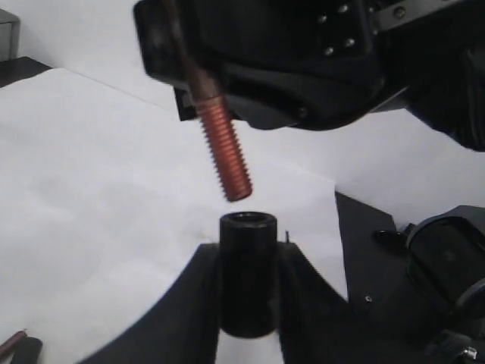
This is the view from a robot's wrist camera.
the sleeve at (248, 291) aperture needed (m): 0.015
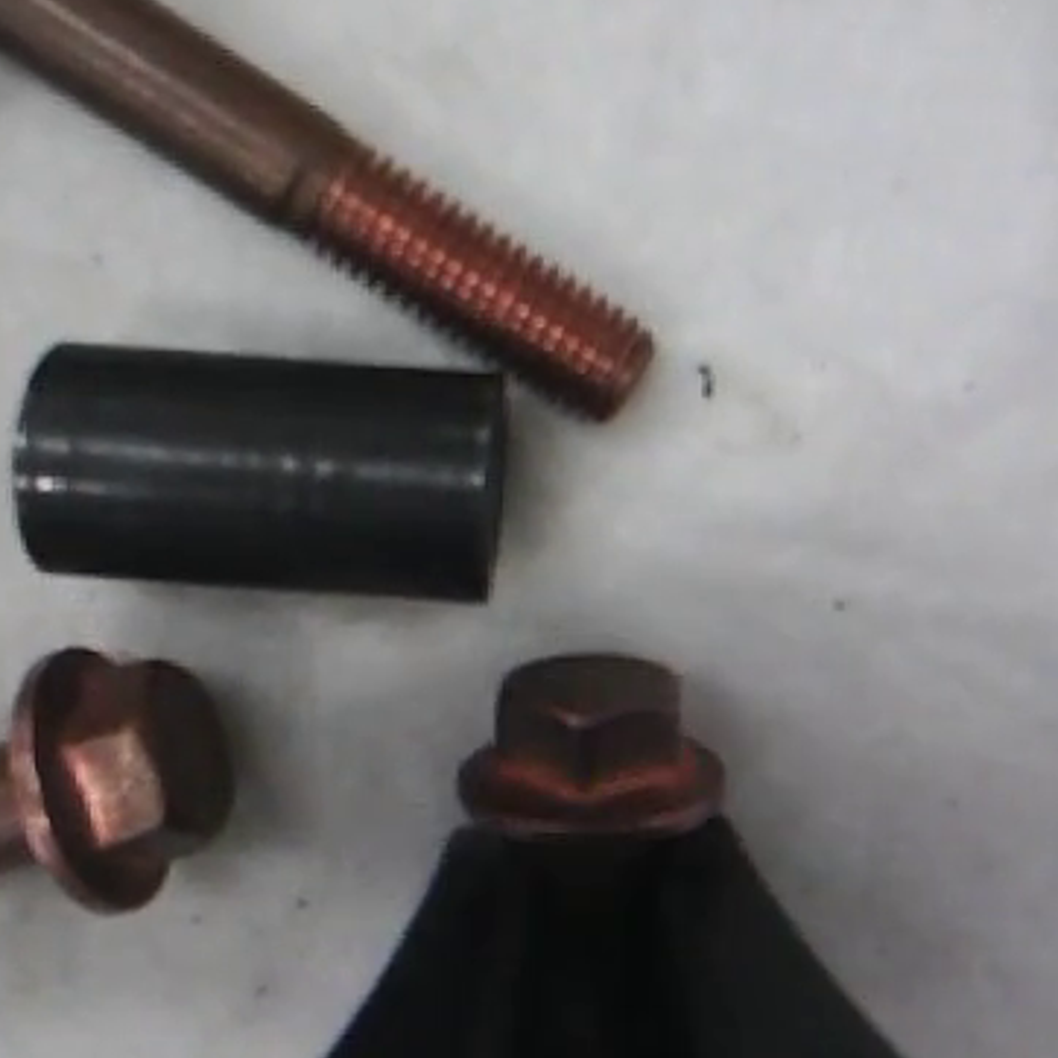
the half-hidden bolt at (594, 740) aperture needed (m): 0.016
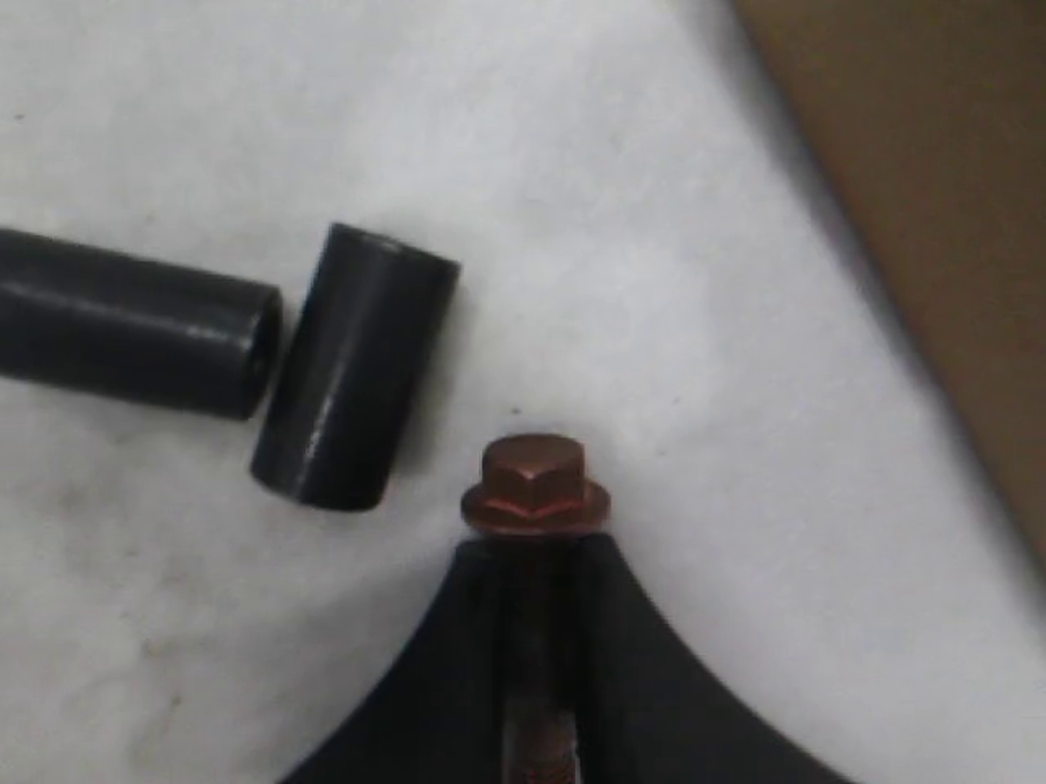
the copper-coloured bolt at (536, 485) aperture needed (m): 0.017
